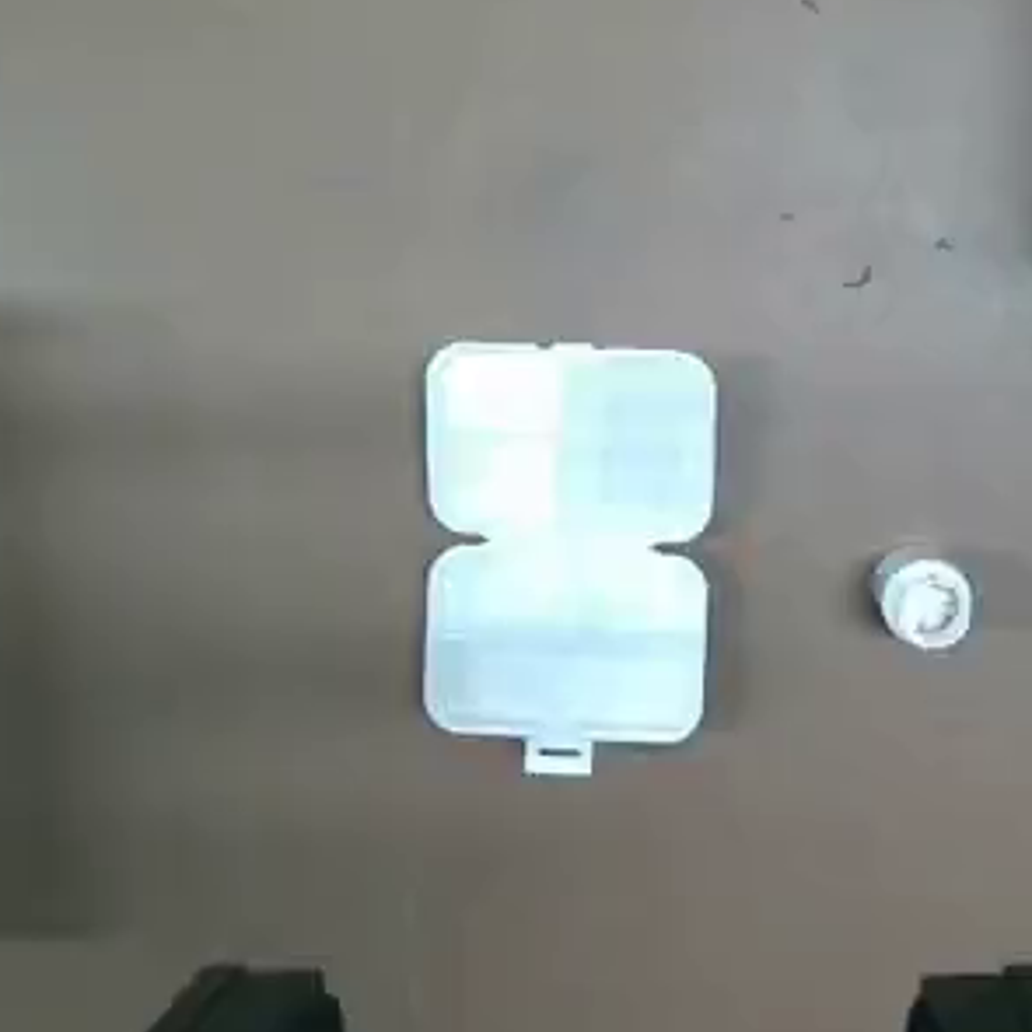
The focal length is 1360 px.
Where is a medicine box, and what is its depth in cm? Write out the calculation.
Pixel: (571, 543)
Edges: (570, 344), (570, 771)
Span in the image = 771 - 344 = 427 px
Actual span ≈ 16.4 cm
Distance from the camera = focal length · actual span / span in the image = 1360 · 16.4 / 427 = 52.2 cm
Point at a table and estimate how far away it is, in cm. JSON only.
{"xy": [110, 68], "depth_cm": 50.9}
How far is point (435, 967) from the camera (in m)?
0.58
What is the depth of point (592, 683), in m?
0.54
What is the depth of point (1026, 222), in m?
0.52
